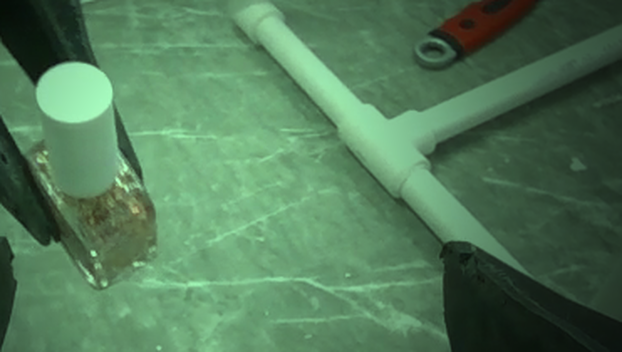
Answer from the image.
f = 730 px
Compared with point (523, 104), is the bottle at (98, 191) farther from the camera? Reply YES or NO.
NO
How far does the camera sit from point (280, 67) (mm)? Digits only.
596
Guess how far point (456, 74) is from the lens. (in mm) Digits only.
591
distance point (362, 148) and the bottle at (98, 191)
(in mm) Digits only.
353
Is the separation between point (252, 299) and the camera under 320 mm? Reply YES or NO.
NO
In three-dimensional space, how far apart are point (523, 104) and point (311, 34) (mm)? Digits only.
185
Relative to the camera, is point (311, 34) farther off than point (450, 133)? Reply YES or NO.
YES
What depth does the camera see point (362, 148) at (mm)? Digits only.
509
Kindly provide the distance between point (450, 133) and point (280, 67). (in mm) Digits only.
154
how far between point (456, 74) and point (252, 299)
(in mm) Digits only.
258
